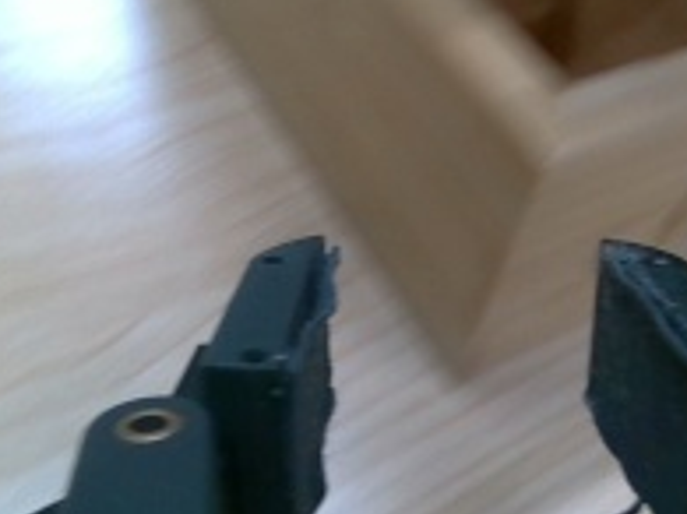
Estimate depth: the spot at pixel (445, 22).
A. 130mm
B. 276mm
A
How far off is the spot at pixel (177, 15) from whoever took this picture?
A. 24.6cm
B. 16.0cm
A
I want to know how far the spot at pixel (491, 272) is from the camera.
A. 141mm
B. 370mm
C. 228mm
A
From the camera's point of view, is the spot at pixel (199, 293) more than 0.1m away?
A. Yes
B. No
A
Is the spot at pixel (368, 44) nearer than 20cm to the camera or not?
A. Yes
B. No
A
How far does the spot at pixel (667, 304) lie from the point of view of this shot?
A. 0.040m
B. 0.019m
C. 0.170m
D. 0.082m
D
